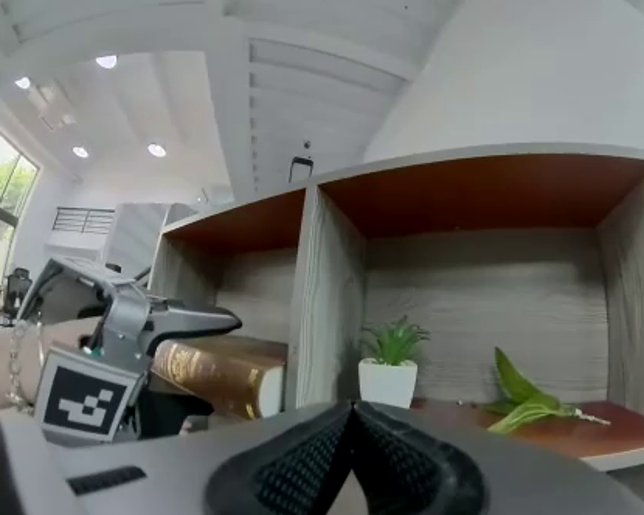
Input: What's the range from the camera to the spot at pixel (194,331)? Measure in inches. Roughly is fine. Reply in plain English.
Output: About 8 inches from the camera.
Input: How far from the camera would you say the spot at pixel (517,356) is? Measure in inches. Roughly is fine. Reply in plain English.
Output: It's about 7 inches away.
Input: how far is it the spot at pixel (194,331) to the spot at pixel (300,297)
Measure in inches. Roughly is fine. Reply in plain English.
Output: Around 4 inches.
